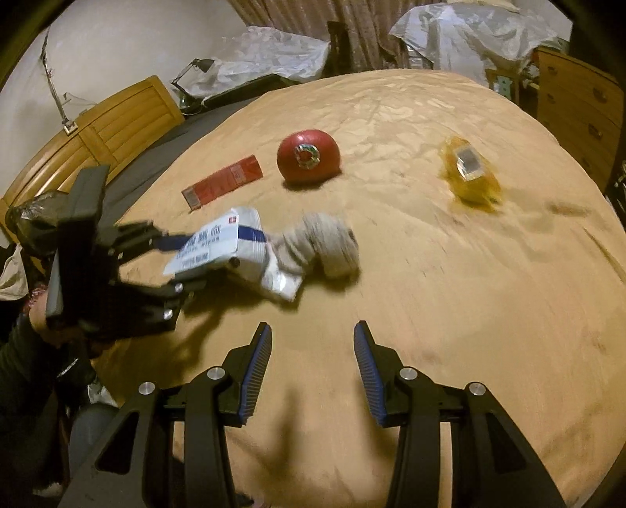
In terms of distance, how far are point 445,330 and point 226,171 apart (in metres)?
0.34

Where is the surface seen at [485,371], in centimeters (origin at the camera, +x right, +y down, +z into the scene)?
(11.4, 7.0, 11.6)

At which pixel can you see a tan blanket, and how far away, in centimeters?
[450, 297], 15.6 centimeters

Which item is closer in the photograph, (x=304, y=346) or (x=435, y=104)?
(x=304, y=346)

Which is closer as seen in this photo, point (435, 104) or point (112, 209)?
point (435, 104)

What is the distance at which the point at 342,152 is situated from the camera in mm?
338

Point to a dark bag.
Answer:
[35, 223]

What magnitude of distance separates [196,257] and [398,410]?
181mm

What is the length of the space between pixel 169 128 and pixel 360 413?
189.2 cm

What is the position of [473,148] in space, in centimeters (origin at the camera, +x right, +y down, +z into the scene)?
(17.0, -12.3, 18.8)

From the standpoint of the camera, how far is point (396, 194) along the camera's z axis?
238 millimetres

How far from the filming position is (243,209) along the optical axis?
0.21m

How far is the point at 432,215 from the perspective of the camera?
0.21 meters

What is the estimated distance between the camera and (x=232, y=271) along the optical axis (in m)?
0.19

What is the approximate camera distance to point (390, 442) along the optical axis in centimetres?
11.2

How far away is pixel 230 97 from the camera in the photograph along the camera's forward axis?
1.24 metres

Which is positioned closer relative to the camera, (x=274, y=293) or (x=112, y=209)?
(x=274, y=293)

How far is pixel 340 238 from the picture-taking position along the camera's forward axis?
174mm

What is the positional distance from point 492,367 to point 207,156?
2.242ft
